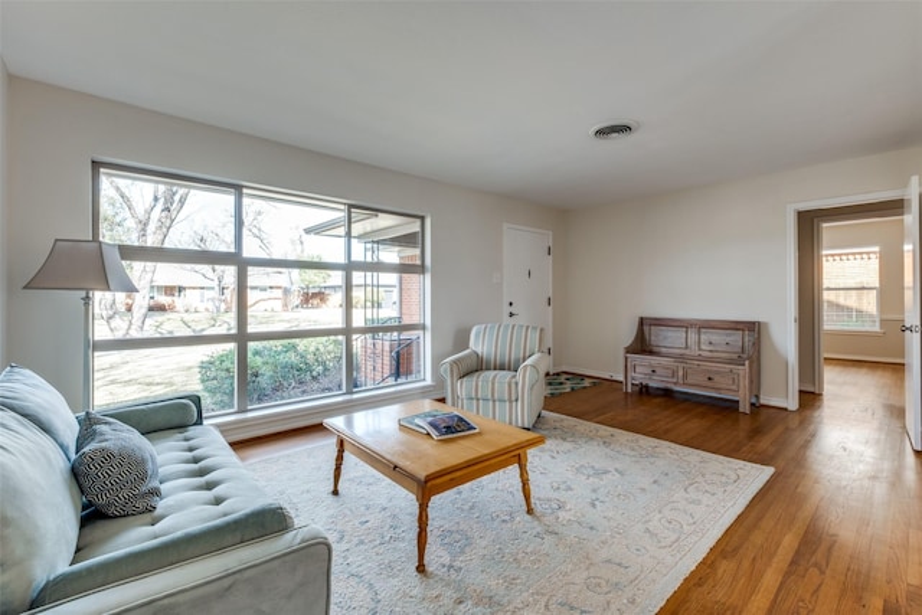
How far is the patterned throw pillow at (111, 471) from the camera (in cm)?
126.6
